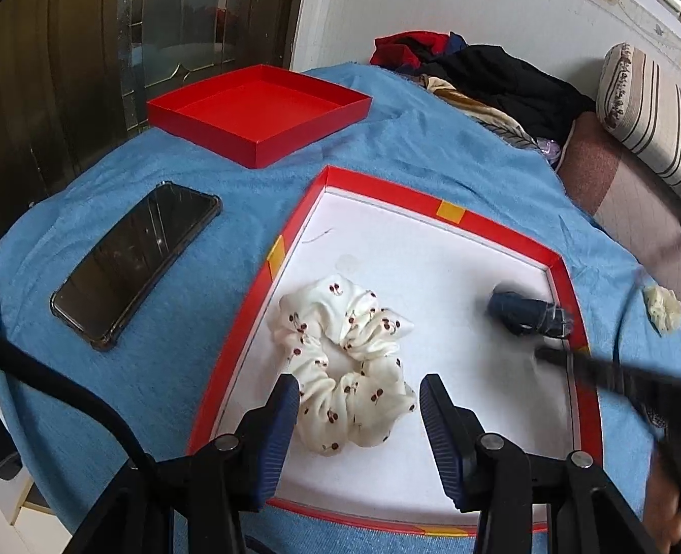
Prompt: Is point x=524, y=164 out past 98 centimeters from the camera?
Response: no

